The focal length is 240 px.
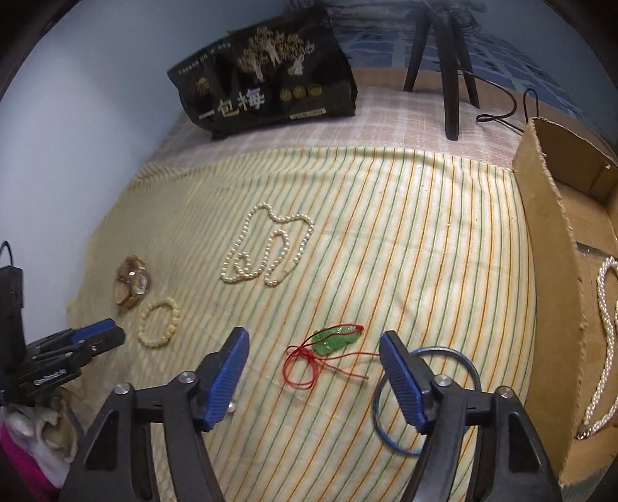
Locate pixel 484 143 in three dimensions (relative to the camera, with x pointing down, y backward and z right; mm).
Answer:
(-136, -182, 190)

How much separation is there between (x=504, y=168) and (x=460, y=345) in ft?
0.593

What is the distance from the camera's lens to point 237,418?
0.469 ft

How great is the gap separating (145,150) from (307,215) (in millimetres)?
457

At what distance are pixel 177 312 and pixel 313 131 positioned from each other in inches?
9.82

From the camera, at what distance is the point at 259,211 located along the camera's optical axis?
0.214m

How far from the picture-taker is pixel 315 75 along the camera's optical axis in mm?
205

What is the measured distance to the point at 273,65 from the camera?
201 millimetres

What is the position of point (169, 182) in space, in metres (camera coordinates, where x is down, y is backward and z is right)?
(-0.130, -0.296, -0.213)

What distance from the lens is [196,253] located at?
21.7 centimetres

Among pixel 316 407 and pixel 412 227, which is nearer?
pixel 316 407

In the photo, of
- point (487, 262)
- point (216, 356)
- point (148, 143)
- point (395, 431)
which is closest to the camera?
point (216, 356)

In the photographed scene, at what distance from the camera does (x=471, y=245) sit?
14.5cm

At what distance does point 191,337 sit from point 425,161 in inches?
10.23

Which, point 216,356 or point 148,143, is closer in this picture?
point 216,356

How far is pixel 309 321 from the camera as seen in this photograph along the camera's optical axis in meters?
0.159

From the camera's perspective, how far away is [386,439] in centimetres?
11.3
